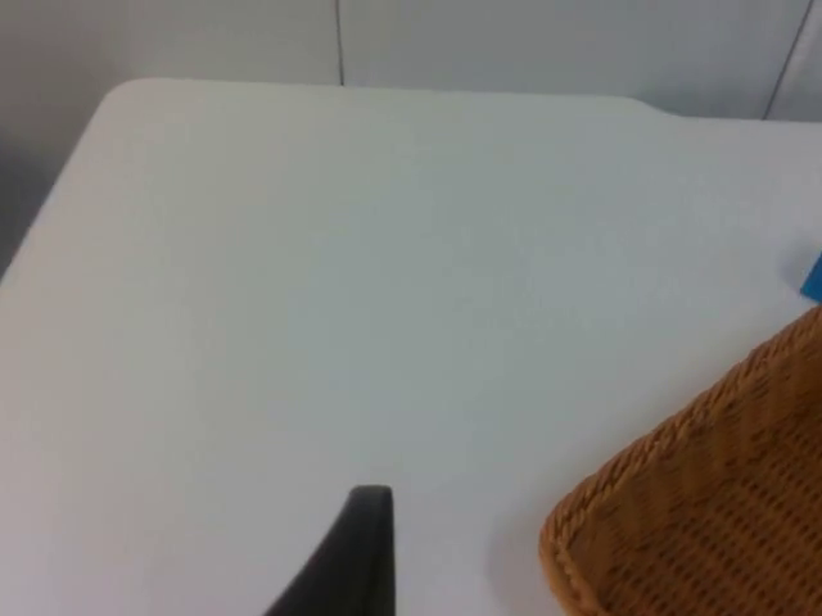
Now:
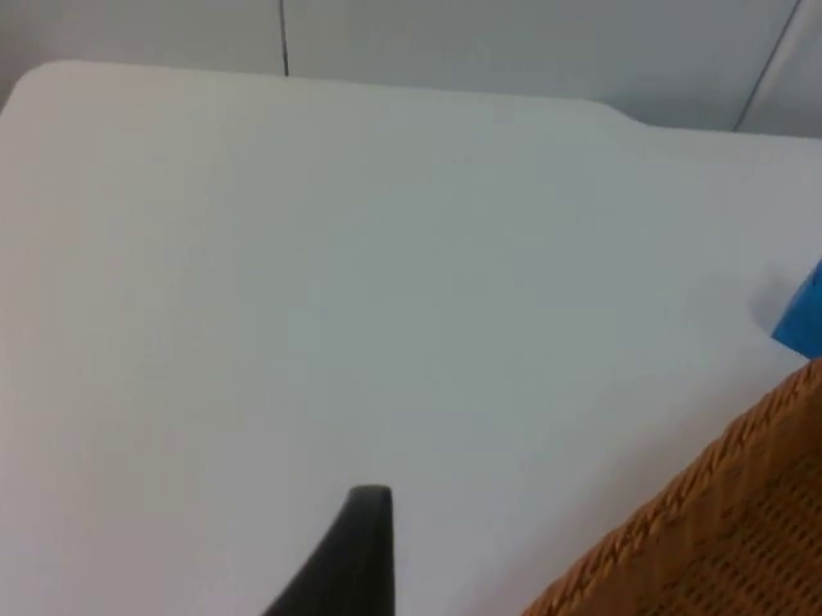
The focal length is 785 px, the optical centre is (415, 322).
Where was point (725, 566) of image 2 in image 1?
[757, 487]
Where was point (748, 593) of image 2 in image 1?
[780, 511]
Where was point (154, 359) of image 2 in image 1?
[224, 317]
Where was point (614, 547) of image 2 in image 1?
[645, 451]
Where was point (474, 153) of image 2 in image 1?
[512, 143]
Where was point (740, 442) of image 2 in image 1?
[764, 364]
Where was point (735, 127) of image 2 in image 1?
[764, 116]
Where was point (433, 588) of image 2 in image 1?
[479, 505]
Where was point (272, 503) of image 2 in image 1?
[331, 434]
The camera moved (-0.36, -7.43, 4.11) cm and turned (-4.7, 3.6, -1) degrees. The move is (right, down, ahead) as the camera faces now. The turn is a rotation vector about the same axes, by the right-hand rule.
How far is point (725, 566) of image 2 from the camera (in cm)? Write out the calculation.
Same point in image 1: (757, 487)
Lens distortion: small
Without the rotation = (757, 487) rotated by (4.7, -3.6, 1) degrees = (693, 423)
Parallax in y = 423 - 566 = -143 px
Pixels from centre = 423 - 322 = 101 px
Depth = (focal length × move down - pixels from centre × move ahead) / parallax = (785 × (-7.43) - 101 × 4.11) / (-143) = (-5832.55 - 415.11) / (-143) = -6247.66 / (-143) = 43.7 cm
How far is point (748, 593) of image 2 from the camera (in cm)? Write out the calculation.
Same point in image 1: (780, 511)
Lens distortion: small
Without the rotation = (780, 511) rotated by (4.7, -3.6, 1) degrees = (714, 446)
Parallax in y = 446 - 593 = -147 px
Pixels from centre = 446 - 322 = 124 px
Depth = (focal length × move down - pixels from centre × move ahead) / parallax = (785 × (-7.43) - 124 × 4.11) / (-147) = (-5832.55 - 509.64) / (-147) = -6342.19 / (-147) = 43.1 cm
